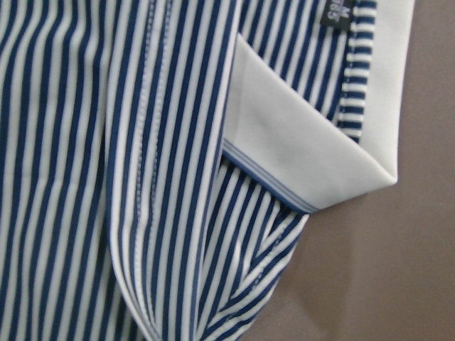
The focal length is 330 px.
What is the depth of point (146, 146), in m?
0.135
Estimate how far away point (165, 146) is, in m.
0.135
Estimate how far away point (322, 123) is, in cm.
14.2
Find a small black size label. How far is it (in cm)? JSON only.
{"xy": [337, 13], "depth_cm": 14.6}
